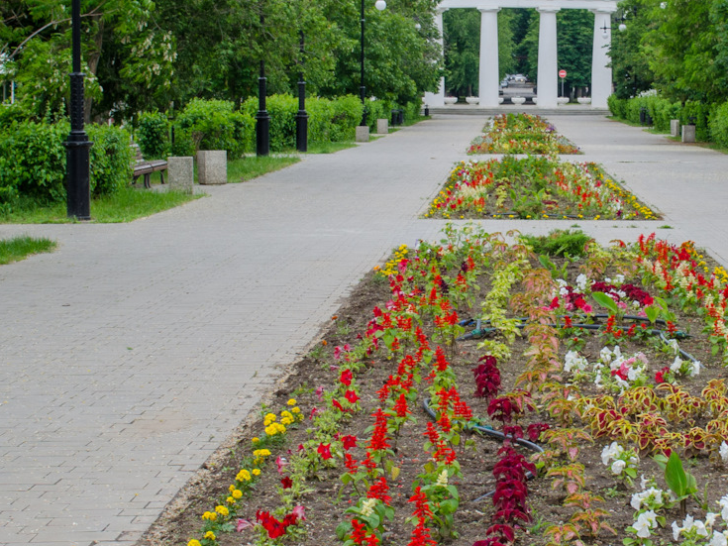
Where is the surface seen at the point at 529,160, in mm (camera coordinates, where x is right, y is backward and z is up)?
(2753, -22818, 1873)

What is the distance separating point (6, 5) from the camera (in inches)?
869

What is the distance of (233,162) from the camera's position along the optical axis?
94.0 feet

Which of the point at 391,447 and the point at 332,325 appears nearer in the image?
the point at 391,447

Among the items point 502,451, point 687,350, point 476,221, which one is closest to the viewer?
point 502,451

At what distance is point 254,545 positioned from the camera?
4992 millimetres

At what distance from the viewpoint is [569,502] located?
205 inches

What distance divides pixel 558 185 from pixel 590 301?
36.7 ft

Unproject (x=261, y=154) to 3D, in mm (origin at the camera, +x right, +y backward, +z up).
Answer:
(-2275, -31714, 2701)

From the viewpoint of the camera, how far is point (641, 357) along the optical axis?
25.3ft

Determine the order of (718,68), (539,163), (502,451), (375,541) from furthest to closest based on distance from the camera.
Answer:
(718,68) > (539,163) > (502,451) > (375,541)

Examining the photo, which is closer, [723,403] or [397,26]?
[723,403]

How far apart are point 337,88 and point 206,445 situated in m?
47.6

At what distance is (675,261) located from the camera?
36.4ft

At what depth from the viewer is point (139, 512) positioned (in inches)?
221

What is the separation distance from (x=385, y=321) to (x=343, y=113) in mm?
34087

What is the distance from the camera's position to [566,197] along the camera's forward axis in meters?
19.6

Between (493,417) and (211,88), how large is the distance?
27402 mm

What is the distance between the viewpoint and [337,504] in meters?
5.67

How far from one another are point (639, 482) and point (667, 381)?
1.58 meters

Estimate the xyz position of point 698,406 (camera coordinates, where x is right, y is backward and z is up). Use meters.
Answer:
(1.64, -6.68, -0.66)

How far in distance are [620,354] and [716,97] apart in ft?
105

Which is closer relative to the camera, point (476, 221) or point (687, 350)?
point (687, 350)
